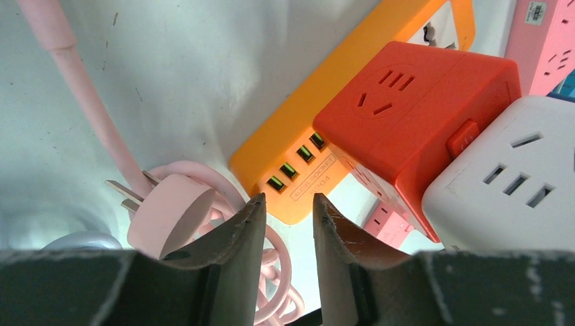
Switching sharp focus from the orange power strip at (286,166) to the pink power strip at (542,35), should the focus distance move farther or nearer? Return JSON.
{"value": "farther"}
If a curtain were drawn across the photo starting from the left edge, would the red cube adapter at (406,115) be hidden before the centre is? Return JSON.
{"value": "no"}
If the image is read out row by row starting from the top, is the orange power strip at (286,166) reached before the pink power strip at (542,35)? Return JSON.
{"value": "no"}
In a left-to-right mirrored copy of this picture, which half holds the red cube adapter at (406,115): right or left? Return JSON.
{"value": "left"}
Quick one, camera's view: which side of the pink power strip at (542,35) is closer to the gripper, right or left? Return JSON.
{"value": "left"}
